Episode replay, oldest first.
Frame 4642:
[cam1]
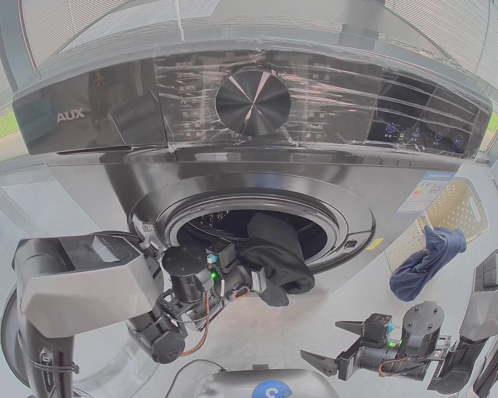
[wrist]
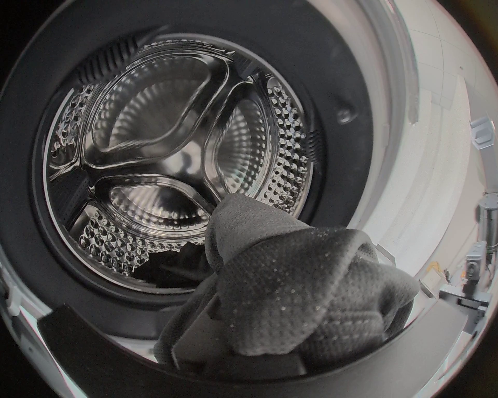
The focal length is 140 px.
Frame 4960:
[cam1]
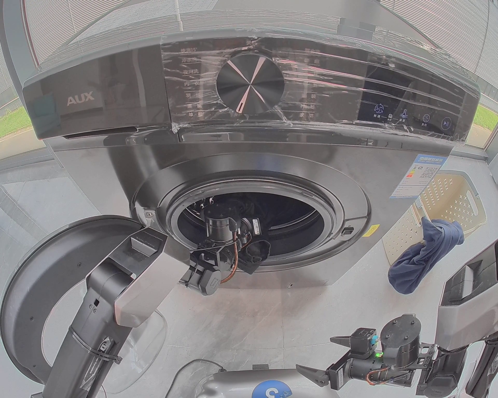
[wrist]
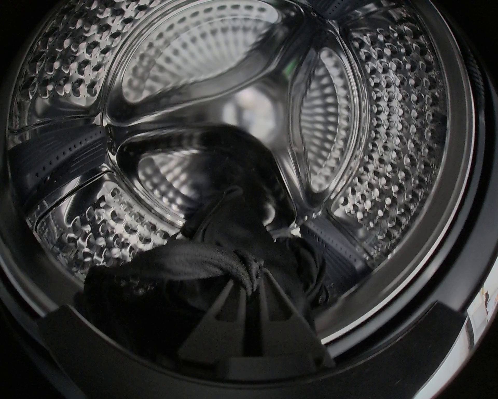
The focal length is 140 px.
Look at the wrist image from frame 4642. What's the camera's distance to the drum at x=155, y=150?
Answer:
0.235 metres, roughly.
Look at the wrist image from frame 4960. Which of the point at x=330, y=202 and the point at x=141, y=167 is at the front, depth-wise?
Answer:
That's the point at x=141, y=167.
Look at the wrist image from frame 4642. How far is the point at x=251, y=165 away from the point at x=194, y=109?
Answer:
About 0.210 metres.
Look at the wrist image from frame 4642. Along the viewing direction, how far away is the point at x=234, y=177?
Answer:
Depth: 0.374 metres.
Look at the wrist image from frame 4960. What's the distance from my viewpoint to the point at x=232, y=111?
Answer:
Its depth is about 0.158 metres.
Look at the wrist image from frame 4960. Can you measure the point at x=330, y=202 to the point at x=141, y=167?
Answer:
roughly 0.395 metres
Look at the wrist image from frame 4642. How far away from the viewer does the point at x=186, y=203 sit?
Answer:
Approximately 0.347 metres.
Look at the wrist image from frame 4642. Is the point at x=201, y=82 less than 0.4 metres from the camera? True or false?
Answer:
True.
